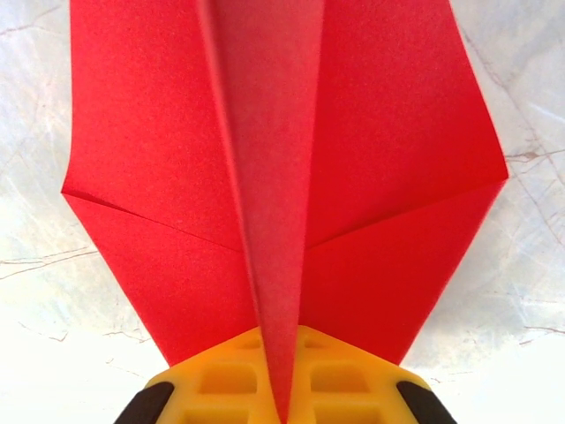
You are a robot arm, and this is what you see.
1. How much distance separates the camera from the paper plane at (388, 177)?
approximately 7.7 centimeters
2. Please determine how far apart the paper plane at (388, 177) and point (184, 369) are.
approximately 5.8 centimeters
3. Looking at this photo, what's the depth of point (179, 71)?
approximately 7.5 centimeters
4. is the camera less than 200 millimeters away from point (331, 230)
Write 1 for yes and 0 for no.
1
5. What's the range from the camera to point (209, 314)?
approximately 9.2 centimeters
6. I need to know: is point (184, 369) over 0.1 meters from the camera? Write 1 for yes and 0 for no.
0
